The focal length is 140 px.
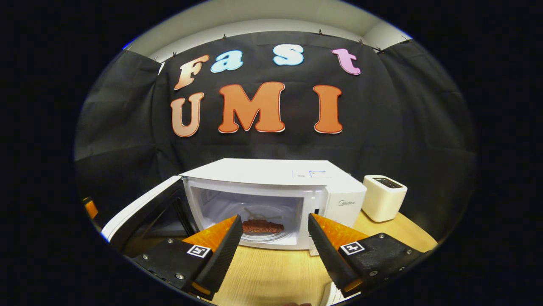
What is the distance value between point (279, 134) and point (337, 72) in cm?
56.4

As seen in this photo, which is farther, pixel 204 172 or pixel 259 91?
pixel 259 91

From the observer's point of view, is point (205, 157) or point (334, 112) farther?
point (205, 157)

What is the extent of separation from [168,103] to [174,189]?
0.780 metres

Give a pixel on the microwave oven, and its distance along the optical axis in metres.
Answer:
[271,187], 0.260 metres

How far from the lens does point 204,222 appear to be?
337 mm

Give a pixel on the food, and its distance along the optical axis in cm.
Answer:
[262, 226], 36.0 cm

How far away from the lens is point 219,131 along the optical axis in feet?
2.263

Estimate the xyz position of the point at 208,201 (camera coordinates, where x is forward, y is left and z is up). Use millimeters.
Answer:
(395, 217, -173)

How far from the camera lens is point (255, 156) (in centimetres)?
69.5

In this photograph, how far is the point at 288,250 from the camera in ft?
0.977

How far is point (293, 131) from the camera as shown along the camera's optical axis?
2.165 feet

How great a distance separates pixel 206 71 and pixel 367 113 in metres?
1.033

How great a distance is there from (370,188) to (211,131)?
0.838 m

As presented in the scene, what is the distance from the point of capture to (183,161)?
0.723 m

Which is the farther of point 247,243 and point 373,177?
point 373,177

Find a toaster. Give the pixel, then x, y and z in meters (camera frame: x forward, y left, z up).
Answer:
(383,198), at (0.330, -0.382, -0.165)

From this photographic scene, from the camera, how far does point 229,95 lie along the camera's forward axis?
0.653m

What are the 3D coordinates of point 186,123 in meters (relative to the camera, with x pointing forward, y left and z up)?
(0.688, 0.525, 0.224)

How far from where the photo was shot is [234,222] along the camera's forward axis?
0.123m
